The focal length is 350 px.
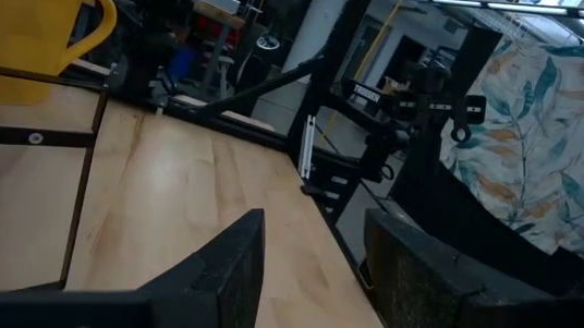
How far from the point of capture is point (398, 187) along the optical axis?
334.7cm

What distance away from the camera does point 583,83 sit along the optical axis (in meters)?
2.22

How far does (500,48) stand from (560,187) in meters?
1.18

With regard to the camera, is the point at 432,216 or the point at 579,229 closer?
the point at 579,229

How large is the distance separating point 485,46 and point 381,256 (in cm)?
330.0

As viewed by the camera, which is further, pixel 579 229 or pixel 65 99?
pixel 579 229

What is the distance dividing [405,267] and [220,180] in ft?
1.72

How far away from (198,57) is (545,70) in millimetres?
2555

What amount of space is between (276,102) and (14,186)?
226.3 cm

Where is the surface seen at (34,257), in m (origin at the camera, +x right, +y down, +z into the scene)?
(-0.224, 0.081, 0.299)

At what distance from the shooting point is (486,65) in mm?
2792

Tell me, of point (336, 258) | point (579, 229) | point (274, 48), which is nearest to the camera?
point (336, 258)

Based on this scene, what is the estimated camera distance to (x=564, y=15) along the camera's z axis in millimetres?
3385

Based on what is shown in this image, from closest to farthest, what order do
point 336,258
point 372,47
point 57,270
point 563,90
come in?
point 57,270 → point 336,258 → point 563,90 → point 372,47

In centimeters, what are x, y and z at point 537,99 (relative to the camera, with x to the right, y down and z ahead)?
(166.4, -43.6, 239.5)

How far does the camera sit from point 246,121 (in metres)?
0.91

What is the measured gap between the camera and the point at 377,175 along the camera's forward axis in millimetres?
937

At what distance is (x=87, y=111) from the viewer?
0.23m

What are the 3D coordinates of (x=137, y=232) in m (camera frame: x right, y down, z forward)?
(-0.170, 0.076, 0.385)

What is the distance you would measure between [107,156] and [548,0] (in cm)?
438.1

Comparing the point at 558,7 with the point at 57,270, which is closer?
the point at 57,270

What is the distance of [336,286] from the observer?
46.2 cm

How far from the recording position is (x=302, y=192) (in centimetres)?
68.5
